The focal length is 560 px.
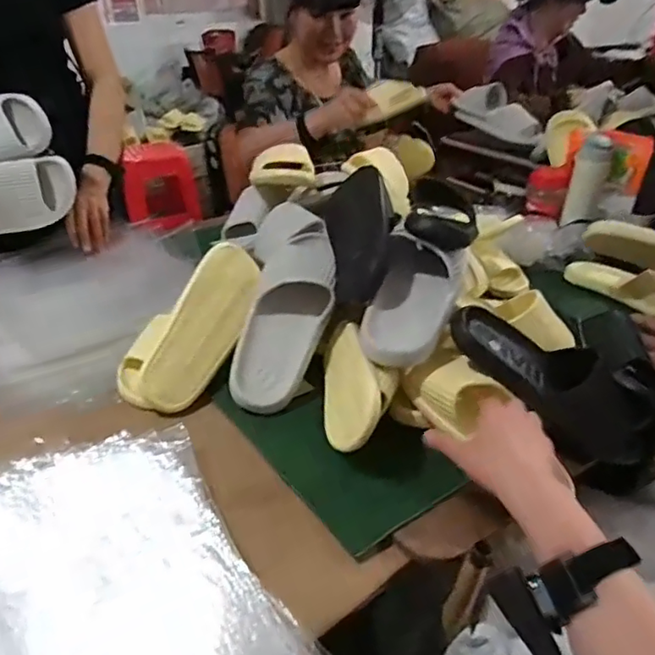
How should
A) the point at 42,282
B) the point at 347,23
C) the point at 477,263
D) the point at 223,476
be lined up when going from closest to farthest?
1. the point at 223,476
2. the point at 477,263
3. the point at 42,282
4. the point at 347,23

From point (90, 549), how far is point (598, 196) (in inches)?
49.11

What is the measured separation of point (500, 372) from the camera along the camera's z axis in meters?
0.644

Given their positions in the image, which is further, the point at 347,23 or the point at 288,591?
the point at 347,23

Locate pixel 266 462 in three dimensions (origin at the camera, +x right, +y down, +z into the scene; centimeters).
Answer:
(-7.1, 15.8, 65.3)

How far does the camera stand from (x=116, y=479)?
0.570 m

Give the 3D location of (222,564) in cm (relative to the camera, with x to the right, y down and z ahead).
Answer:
(-9.5, 21.4, 50.5)

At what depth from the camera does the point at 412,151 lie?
4.368ft

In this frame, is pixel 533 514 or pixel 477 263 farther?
pixel 477 263

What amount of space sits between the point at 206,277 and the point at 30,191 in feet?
1.513

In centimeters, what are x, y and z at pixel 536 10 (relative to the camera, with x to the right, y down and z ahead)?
(79.3, -120.0, 210.9)

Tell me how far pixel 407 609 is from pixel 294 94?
1.358 metres

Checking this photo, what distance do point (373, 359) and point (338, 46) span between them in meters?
1.183

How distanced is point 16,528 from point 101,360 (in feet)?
1.037

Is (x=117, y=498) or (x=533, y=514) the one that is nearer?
(x=533, y=514)

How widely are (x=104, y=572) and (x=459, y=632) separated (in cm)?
37.5

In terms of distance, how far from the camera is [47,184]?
40.18 inches

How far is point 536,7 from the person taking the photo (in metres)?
2.098

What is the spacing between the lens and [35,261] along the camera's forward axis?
1.065 metres

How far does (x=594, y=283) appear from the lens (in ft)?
3.744

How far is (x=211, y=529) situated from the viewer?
53.7cm

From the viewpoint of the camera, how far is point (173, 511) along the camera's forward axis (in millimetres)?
547

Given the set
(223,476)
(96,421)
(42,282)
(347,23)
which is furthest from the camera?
(347,23)
